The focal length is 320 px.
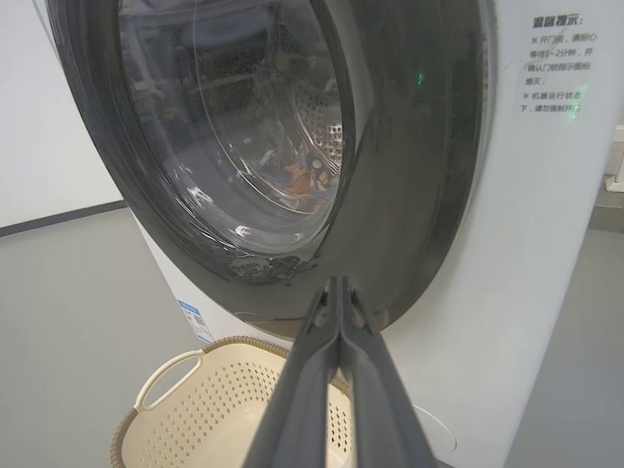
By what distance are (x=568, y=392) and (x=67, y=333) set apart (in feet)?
3.408

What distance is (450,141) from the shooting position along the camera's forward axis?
15.8cm

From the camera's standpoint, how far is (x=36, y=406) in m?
0.612

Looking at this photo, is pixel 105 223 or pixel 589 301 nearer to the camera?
pixel 589 301

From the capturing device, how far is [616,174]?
0.785m

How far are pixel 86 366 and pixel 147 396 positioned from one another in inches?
7.03

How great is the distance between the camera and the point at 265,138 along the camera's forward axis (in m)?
0.472

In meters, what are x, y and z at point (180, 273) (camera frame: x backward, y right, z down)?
(-0.549, -0.220, 0.067)

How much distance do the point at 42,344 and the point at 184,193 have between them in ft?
2.193

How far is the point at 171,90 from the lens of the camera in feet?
1.272

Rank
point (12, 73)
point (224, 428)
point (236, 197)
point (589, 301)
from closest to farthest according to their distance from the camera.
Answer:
point (236, 197) < point (224, 428) < point (589, 301) < point (12, 73)

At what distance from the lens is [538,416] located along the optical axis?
0.441 m

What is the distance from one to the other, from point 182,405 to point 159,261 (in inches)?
9.36

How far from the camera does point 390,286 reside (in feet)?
0.734

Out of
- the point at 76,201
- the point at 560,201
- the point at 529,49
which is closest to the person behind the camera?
the point at 529,49

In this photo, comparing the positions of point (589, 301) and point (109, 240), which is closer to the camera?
point (589, 301)

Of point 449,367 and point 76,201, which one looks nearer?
point 449,367

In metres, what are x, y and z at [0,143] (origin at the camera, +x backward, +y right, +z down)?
(-1.265, -1.222, -0.357)

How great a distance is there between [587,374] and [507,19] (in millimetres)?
585

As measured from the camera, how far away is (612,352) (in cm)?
50.5

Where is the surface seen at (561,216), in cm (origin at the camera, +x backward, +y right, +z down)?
(-17.9, 14.7, -1.1)

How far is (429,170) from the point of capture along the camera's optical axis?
0.170 m

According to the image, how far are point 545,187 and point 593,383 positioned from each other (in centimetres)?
49.6
